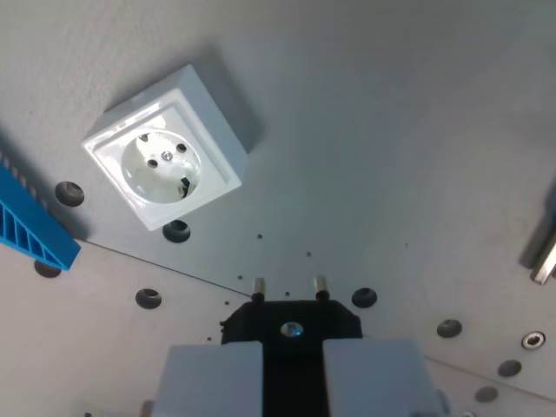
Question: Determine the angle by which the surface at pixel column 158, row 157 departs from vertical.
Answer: 81°

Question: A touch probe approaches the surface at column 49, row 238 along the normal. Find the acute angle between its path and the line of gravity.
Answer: 90°

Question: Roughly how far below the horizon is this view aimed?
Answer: 63°

